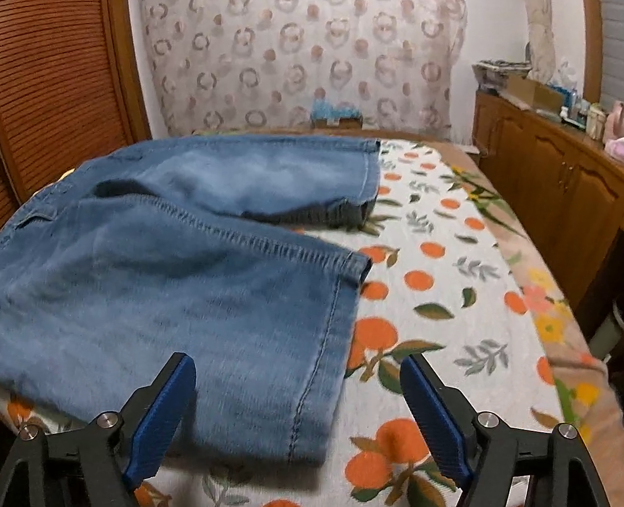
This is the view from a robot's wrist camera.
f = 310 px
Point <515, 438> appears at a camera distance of 6.1 cm.
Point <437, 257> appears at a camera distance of 23.7 cm.
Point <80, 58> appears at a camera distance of 79.4 cm.
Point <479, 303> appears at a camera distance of 19.6 cm.
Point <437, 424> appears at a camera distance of 7.9 cm.
